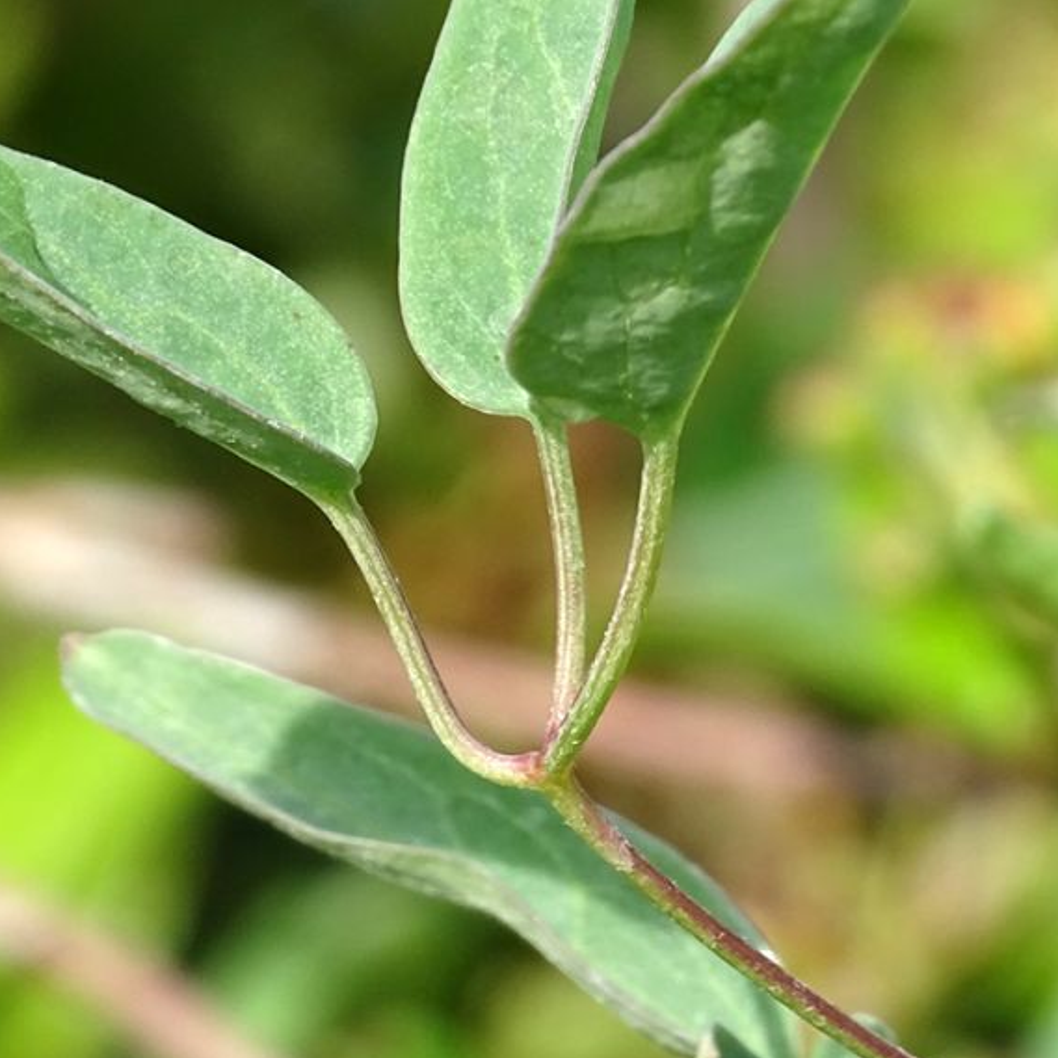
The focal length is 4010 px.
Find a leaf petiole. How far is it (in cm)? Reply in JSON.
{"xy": [620, 614], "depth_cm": 19.4}
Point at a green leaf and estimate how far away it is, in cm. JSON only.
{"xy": [547, 15], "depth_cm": 20.0}
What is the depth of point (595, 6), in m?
0.198
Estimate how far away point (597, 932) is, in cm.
22.0
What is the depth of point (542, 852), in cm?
22.3
